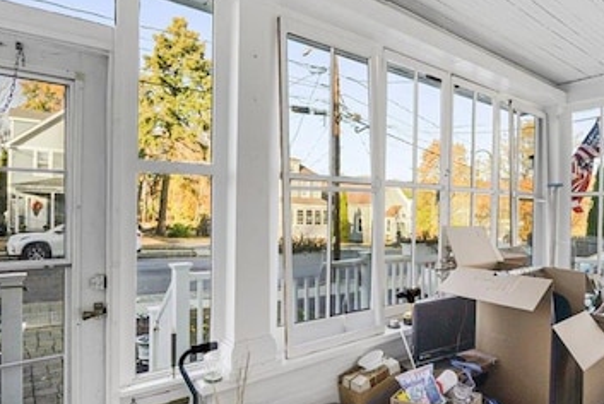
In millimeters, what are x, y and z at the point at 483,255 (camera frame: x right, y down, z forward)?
(1270, 376, 2722)

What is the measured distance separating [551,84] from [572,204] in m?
1.24

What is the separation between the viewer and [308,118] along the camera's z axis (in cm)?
236

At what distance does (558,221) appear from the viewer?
407cm

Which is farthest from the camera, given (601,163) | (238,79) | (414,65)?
(601,163)

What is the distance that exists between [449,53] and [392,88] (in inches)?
19.8

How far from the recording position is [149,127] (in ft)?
6.06

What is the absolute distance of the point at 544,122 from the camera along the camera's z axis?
162 inches

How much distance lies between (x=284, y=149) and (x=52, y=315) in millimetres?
1291

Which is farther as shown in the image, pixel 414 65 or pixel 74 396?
pixel 414 65

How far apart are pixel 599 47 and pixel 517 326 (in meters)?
2.38

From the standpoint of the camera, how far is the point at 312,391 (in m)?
2.18

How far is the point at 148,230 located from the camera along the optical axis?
1850 millimetres

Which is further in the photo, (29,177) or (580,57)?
(580,57)

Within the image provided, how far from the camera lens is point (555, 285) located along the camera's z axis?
256 centimetres

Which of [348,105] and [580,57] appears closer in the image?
[348,105]

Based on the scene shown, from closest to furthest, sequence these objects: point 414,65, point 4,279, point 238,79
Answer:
point 4,279, point 238,79, point 414,65

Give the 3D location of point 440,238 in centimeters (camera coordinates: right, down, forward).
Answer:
(109, 29, 305)

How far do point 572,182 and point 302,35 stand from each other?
337 centimetres

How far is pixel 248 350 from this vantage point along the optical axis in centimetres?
195

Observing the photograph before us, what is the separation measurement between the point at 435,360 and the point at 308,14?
7.29ft

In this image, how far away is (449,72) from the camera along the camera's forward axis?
311cm

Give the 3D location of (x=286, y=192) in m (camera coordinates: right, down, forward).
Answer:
(-0.07, -0.05, 2.16)
